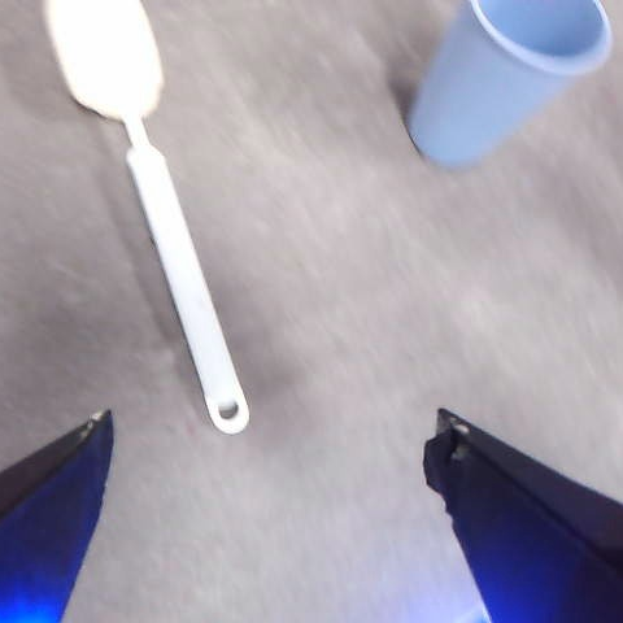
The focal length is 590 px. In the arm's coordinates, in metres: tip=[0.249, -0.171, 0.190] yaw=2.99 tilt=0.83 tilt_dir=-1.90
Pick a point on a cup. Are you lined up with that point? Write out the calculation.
Cup: pixel (510, 55)
Where the gripper would land if it went straight down: (204, 538)
Error right in the picture ≈ 0.133 m
Error up in the picture ≈ 0.218 m
Picture right, in the arm's axes = (cos(yaw), sin(yaw)) = (cos(2.99), sin(2.99)) = (-0.989, 0.151)
Picture up, in the arm's axes = (-sin(yaw), cos(yaw)) = (-0.151, -0.989)
Move = error right * picture right + error up * picture up = 0.133 * (-0.989, 0.151) + 0.218 * (-0.151, -0.989) = (-0.164, -0.196) m
New position = tip + move = (0.249, -0.171) + (-0.164, -0.196) = (0.085, -0.367) m
Distance to move = sqrt((-0.164)^2 + (-0.196)^2) = 0.256 m
Lined up (within 0.02 m)? 0.256 >= 0.02, so no
